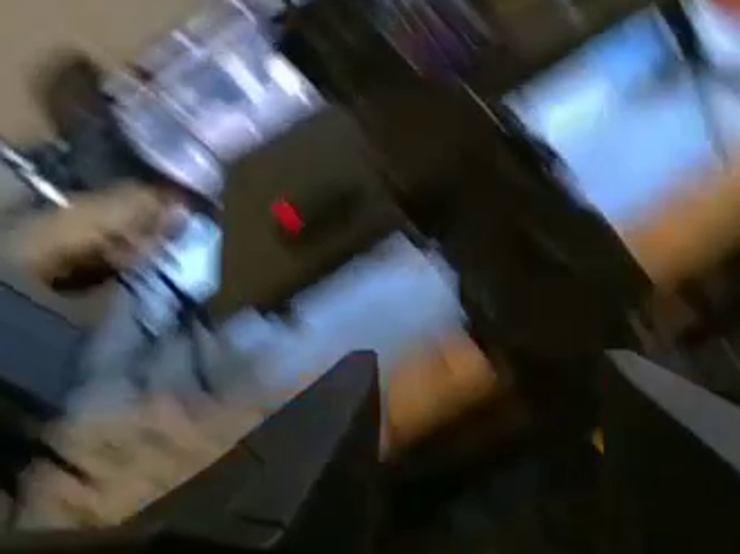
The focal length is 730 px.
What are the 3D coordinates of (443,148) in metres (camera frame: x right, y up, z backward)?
(0.038, 0.066, -0.366)

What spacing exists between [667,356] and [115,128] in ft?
8.451

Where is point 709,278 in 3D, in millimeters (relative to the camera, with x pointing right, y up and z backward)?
(306, -1, -625)

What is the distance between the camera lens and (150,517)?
0.206 ft

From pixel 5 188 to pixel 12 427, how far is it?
0.959 m

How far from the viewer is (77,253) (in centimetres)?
242.1

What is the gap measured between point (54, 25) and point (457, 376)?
2.528 m

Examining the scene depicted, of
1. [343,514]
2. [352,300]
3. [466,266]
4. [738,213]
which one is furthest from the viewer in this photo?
[352,300]

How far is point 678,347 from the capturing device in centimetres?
59.1

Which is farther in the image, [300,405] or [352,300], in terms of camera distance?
[352,300]

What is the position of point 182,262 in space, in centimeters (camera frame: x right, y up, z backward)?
(-63.8, 5.2, -256.7)

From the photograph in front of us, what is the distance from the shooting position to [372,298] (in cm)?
94.2

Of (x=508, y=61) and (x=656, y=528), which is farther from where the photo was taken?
(x=508, y=61)

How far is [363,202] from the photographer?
0.999 m

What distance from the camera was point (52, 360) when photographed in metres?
3.224

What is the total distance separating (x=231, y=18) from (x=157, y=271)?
1037mm

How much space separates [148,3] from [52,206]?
0.841 m

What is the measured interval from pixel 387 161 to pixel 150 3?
268.7 centimetres

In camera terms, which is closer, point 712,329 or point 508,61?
point 712,329

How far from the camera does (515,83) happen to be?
84.2 centimetres

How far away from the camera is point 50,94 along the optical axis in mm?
2720

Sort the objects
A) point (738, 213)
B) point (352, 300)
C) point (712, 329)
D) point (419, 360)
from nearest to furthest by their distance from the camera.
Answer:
1. point (712, 329)
2. point (738, 213)
3. point (419, 360)
4. point (352, 300)

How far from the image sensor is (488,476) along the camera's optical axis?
0.620 m
